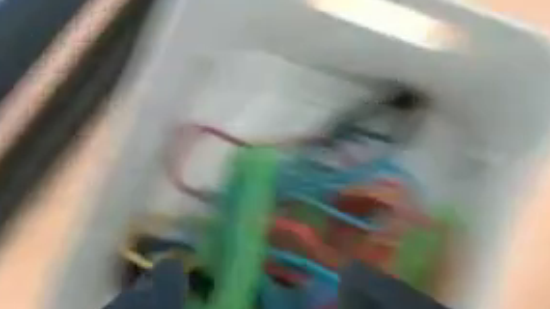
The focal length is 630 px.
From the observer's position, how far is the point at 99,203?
0.664 ft

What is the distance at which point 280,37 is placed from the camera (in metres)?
0.268

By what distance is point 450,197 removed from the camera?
278 mm

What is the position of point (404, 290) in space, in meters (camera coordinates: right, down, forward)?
(0.018, 0.020, 0.094)

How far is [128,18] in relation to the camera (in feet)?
0.929

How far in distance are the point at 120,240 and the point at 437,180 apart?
137 mm

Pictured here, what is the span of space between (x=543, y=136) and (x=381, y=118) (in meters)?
0.072

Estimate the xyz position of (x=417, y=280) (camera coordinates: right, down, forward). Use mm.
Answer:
(54, 49, 247)

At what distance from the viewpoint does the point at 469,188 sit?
0.280m

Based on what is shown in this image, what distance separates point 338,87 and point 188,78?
67 mm

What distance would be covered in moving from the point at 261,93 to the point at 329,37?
0.041m

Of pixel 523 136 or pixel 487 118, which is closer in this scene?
pixel 523 136

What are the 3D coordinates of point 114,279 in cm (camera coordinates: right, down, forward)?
(-6.5, 5.0, 24.5)

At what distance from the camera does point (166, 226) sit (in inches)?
10.33

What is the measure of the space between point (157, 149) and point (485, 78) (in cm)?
12.9

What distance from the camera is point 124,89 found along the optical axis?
0.914 feet

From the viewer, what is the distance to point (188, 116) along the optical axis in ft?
0.901

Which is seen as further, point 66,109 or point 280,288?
point 66,109

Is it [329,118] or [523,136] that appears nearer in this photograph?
[523,136]

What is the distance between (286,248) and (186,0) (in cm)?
9.5

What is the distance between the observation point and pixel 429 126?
282 mm
